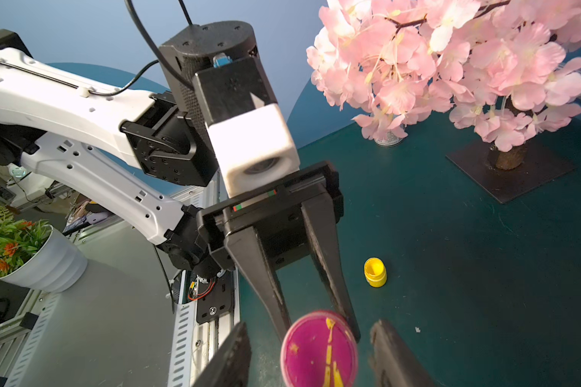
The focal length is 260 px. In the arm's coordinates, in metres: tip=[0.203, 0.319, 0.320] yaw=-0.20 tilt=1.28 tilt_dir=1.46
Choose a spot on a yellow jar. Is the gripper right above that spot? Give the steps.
Yellow jar: at (374, 271)
Going straight down, the gripper lands at: (314, 349)
Gap right in the image ≈ 0.028 m
Gap up in the image ≈ 0.183 m
Image right, in the arm's axes = (cos(yaw), sin(yaw)) = (cos(-0.20), sin(-0.20)) = (0.980, -0.199)
Image up, in the arm's axes = (-sin(yaw), cos(yaw)) = (0.199, 0.980)
Move = gap right × image right + gap up × image up = 0.028 × (0.980, -0.199) + 0.183 × (0.199, 0.980) = (0.064, 0.174) m
New position = tip + move = (0.203, 0.319) + (0.064, 0.174) = (0.267, 0.493) m
Distance to move = √(0.064² + 0.174²) = 0.185 m
Lined up (within 0.02 m)? 0.185 ≥ 0.02, so no
